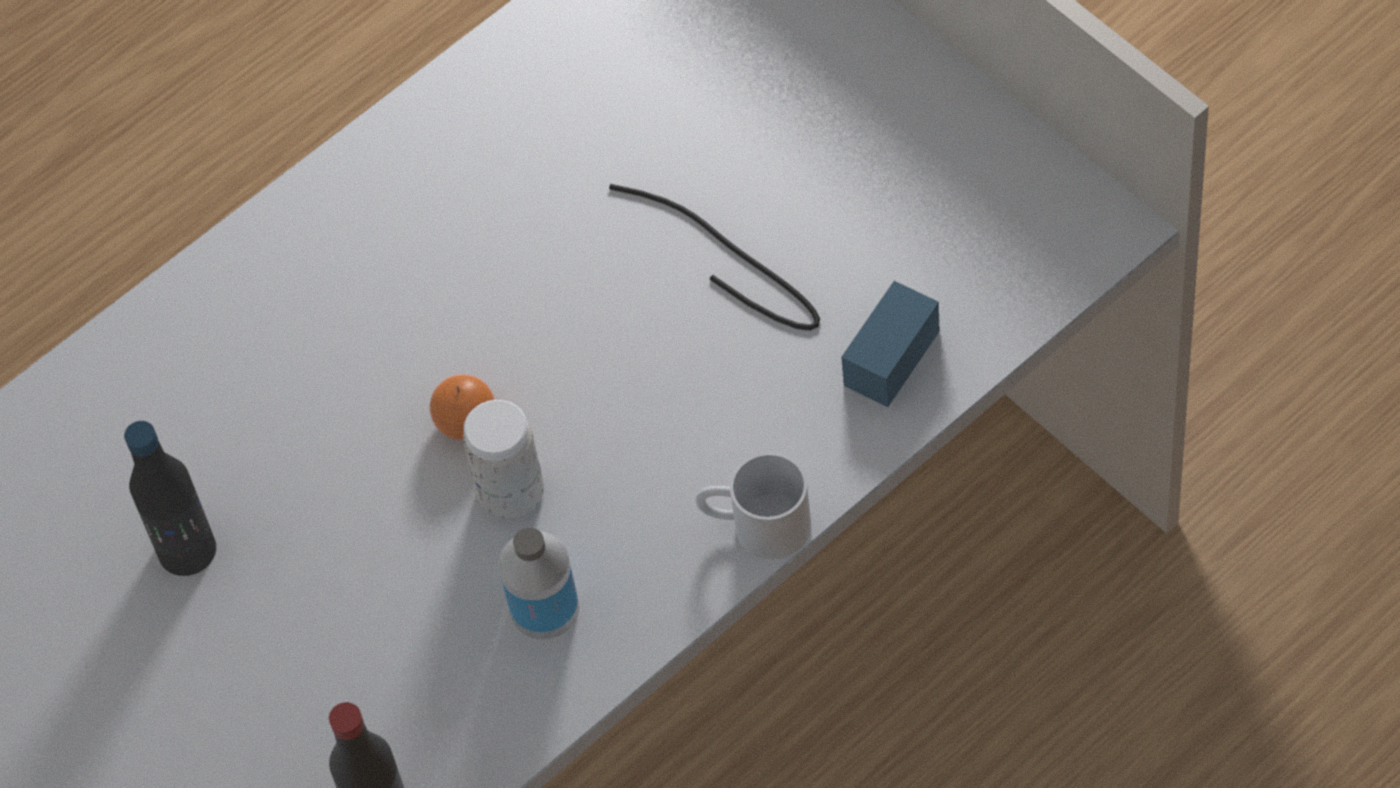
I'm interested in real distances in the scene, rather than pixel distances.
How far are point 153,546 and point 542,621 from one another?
0.404m

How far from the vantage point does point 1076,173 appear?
3827 mm

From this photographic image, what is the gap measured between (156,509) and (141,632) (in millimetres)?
155

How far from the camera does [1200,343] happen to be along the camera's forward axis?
4.449 meters

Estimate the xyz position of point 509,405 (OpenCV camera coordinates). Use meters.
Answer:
(-0.187, 0.011, 3.581)

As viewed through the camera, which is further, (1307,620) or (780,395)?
(1307,620)

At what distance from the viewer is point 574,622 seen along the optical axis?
141.67 inches

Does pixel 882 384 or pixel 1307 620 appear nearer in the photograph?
pixel 882 384

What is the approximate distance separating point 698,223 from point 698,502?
1.199ft

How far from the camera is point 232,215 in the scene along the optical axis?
12.738ft

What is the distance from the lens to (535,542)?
3.489m

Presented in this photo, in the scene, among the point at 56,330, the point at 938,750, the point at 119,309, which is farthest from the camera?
the point at 56,330

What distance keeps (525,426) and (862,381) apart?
357 mm

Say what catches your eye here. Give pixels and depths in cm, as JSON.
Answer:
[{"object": "bottle", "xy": [168, 504], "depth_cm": 354.1}]

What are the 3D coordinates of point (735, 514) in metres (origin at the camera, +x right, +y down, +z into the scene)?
(0.035, 0.118, 3.584)

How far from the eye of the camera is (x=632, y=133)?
3.898 metres

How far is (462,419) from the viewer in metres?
3.669

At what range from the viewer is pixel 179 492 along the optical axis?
139.44 inches
